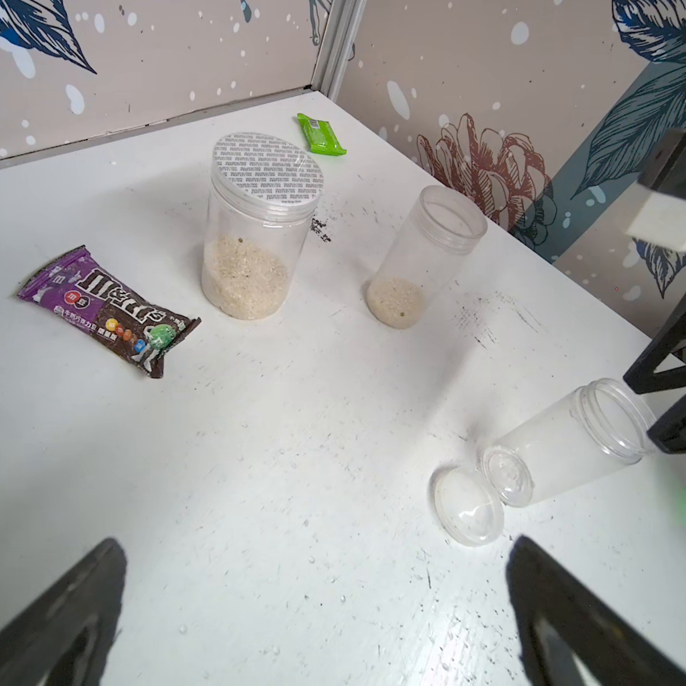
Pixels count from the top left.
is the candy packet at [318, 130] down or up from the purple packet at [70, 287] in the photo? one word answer up
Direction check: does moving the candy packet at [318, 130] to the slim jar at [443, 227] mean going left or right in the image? right
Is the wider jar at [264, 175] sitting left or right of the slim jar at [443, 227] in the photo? left
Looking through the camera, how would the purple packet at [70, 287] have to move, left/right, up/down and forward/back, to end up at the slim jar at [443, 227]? 29.3 cm to the right / 4.8 cm up / 1.9 cm forward
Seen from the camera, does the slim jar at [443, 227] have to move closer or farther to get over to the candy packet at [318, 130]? farther
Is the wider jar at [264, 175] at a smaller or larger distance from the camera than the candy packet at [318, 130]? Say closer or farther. closer
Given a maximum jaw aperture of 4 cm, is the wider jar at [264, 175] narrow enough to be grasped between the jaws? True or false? false
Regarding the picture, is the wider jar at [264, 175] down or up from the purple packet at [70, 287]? up
